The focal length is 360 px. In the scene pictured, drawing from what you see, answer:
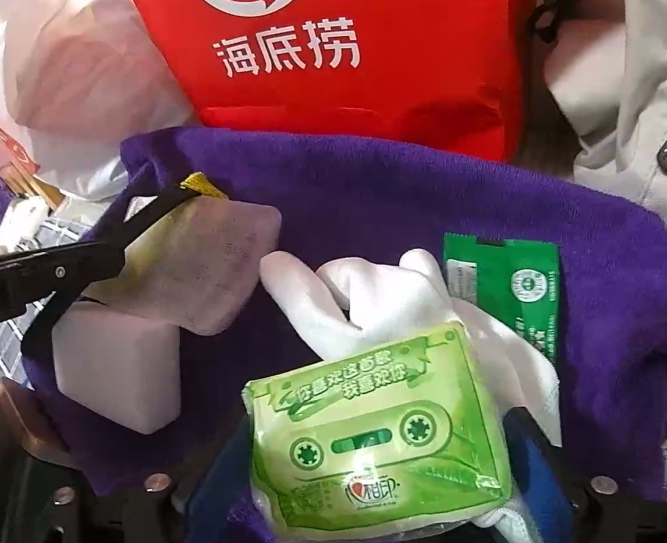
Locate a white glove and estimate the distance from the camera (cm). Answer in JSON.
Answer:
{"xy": [374, 296], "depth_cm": 11.7}

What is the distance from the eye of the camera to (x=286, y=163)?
20.8 cm

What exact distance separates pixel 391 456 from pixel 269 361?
0.087 m

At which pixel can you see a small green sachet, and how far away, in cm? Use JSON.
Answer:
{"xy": [525, 284], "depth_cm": 14.1}

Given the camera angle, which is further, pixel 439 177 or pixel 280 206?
pixel 280 206

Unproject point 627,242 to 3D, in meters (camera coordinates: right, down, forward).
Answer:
(0.122, -0.017, 0.114)

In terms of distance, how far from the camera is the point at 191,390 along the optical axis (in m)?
0.159

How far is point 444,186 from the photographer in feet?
0.543

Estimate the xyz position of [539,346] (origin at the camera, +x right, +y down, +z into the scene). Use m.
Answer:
(0.082, 0.029, 0.124)

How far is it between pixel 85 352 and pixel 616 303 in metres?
0.235

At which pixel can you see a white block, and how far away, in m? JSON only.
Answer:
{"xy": [118, 373], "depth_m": 0.134}

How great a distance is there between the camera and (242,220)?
0.193m

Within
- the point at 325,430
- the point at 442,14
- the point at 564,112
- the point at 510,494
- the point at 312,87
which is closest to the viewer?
the point at 510,494

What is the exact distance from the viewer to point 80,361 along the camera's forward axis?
0.140 metres

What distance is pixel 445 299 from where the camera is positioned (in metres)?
0.113

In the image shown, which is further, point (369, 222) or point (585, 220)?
point (369, 222)

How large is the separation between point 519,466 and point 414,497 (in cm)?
3.0

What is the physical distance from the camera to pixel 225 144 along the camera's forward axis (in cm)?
22.8

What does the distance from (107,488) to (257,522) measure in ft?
0.229

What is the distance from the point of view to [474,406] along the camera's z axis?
8.3 centimetres
